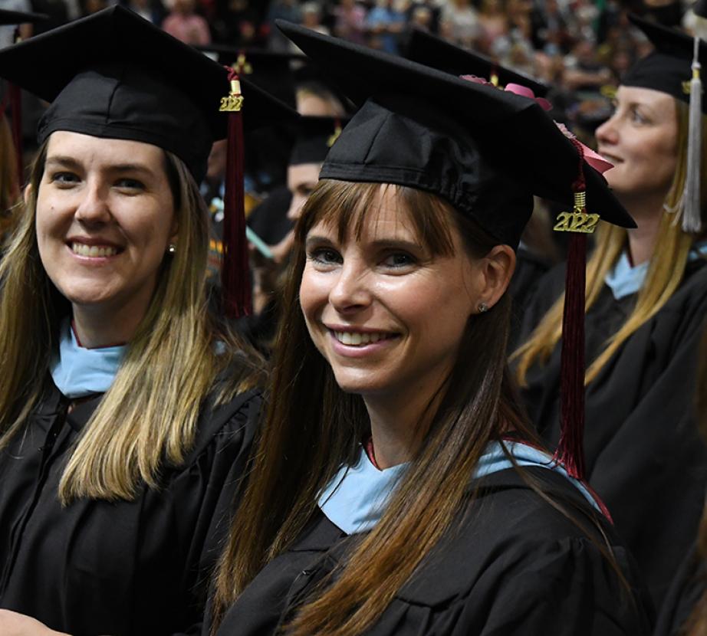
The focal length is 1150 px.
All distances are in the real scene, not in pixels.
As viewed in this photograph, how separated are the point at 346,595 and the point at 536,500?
0.34m

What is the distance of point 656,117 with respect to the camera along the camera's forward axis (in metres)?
3.78

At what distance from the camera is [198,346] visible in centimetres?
258

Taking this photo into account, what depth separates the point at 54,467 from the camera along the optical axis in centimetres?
258

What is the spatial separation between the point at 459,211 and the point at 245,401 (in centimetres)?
82

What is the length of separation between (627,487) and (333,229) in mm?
1796

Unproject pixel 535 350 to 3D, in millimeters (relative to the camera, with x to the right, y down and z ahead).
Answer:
(614, 110, 3895)

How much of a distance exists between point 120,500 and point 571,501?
3.34 feet

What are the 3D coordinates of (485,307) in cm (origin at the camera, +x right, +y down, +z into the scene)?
(23, -2, 198)

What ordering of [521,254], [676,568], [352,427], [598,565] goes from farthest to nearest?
1. [521,254]
2. [676,568]
3. [352,427]
4. [598,565]

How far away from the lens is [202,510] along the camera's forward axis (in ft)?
7.96

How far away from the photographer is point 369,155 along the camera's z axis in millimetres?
1938

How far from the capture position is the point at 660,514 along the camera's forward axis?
337 cm

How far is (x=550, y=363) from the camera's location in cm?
385

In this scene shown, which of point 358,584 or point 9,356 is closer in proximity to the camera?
point 358,584

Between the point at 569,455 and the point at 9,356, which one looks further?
the point at 9,356

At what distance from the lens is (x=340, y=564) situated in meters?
1.93

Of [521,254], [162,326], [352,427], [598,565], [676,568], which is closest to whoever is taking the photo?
[598,565]

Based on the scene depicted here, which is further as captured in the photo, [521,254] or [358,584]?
[521,254]

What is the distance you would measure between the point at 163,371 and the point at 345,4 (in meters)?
11.4

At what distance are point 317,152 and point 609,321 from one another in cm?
184

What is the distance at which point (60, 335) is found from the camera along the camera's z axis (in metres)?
2.83

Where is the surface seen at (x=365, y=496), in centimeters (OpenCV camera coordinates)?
(2, 31, 203)
